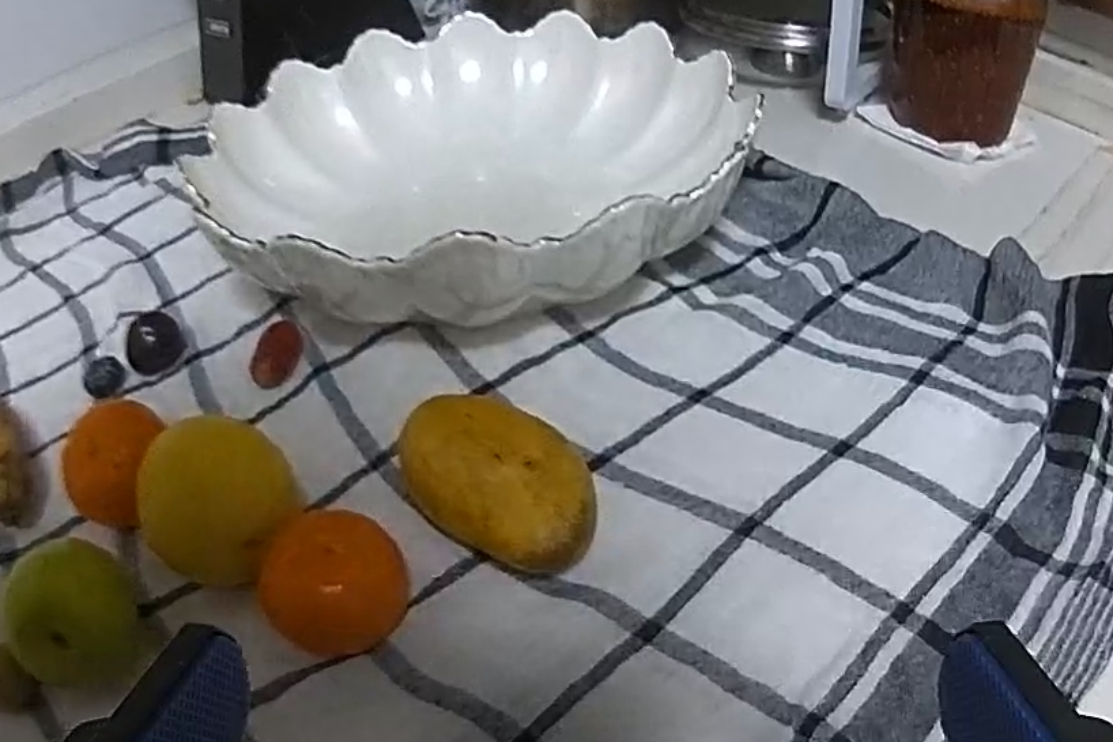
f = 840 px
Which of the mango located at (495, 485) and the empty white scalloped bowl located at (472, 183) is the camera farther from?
It's the empty white scalloped bowl.
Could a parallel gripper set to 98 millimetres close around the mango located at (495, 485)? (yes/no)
Yes.
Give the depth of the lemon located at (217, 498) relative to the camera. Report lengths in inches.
It's 9.5 inches away.
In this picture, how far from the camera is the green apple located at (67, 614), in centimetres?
Close to 21.4 centimetres.
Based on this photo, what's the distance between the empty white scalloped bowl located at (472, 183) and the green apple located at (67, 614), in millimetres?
330 millimetres
